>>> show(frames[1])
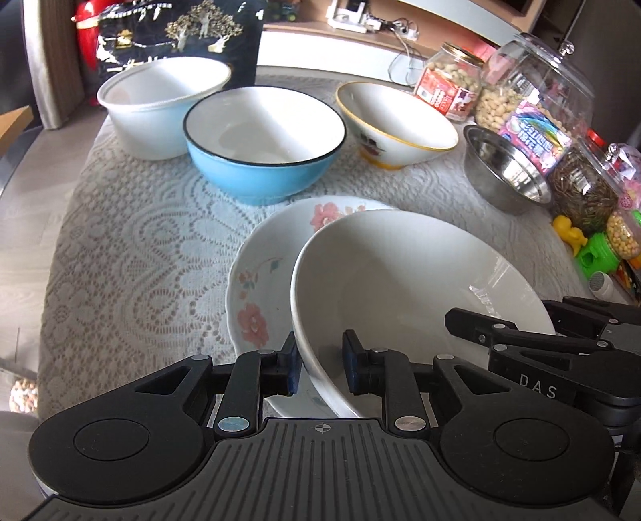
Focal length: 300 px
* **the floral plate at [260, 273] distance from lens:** 203 millimetres.
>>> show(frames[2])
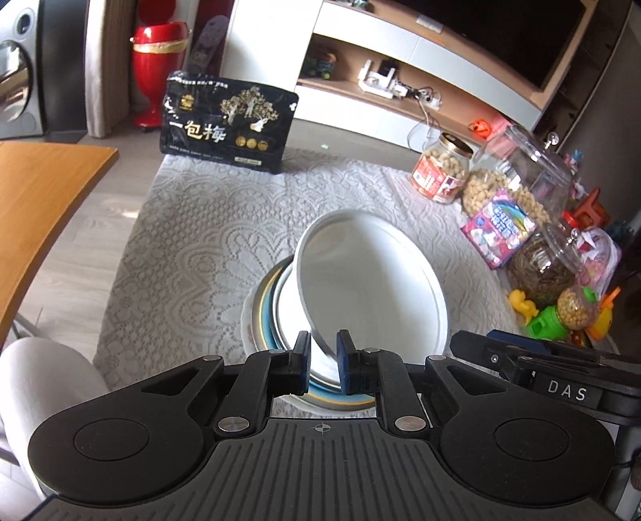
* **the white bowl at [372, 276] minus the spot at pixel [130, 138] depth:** -903 millimetres.
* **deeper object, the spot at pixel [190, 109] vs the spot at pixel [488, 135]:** The spot at pixel [488, 135].
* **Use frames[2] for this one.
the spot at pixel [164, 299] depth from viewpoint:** 317 millimetres.
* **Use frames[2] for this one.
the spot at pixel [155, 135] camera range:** 1202 millimetres.
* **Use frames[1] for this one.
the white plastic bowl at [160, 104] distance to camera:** 206 millimetres.
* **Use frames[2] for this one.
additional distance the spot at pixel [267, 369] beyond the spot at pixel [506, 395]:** 25 millimetres.
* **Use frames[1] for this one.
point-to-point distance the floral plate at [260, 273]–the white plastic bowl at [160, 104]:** 175 millimetres.
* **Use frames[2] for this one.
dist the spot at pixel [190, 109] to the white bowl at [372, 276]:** 429 millimetres.
